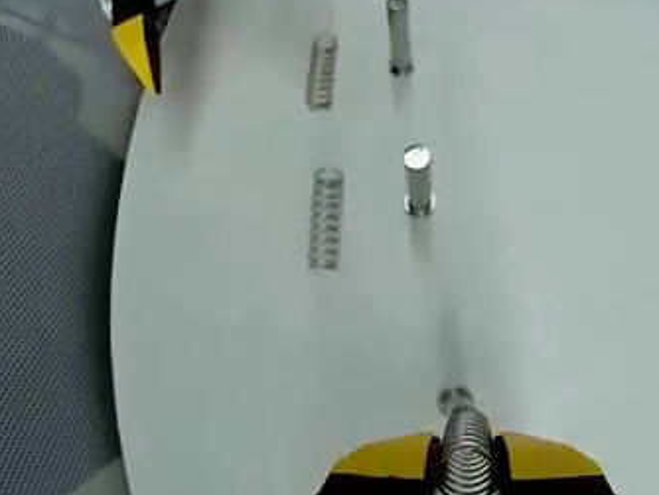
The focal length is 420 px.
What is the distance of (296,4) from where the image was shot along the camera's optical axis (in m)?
0.284

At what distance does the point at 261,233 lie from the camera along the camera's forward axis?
0.774 ft

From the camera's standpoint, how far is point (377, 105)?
24.2 cm

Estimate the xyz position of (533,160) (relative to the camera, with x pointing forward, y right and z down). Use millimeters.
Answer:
(212, 113, -51)

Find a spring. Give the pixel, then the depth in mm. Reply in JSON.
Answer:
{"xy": [470, 446], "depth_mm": 107}

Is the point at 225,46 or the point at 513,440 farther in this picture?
the point at 225,46

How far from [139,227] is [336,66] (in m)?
0.166

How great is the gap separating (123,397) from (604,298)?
29.2 centimetres

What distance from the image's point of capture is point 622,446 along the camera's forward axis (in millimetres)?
160

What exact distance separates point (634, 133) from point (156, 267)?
0.310 m

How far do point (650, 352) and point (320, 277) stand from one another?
0.604ft

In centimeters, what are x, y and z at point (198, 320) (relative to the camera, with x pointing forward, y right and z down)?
(23.2, -7.8, 4.0)

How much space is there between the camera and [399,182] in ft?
0.740

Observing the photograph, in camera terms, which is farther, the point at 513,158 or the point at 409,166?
the point at 513,158

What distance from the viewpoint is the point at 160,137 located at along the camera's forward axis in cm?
27.6

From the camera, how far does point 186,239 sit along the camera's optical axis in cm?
24.7

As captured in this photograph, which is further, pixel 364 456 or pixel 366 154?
pixel 366 154

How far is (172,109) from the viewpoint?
28.0cm
